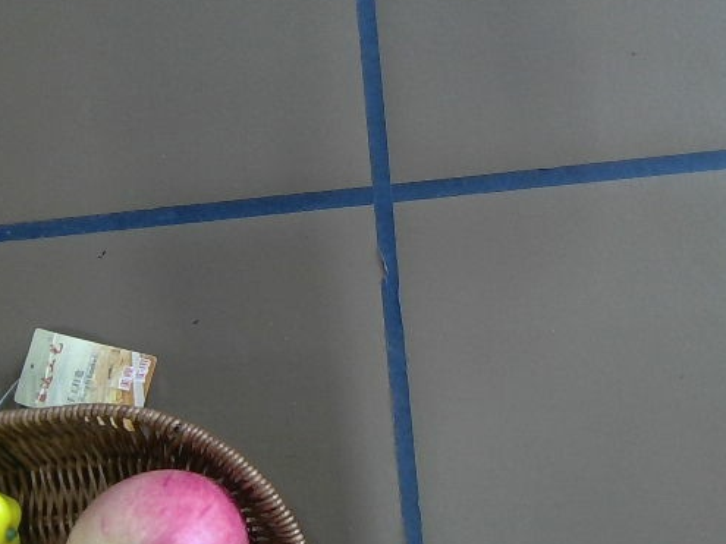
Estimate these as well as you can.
3D distance between the spot at 121,163 and the spot at 326,467: 20 centimetres
the spot at 261,68 depth value: 38 centimetres
the paper tag depth estimate: 38 centimetres
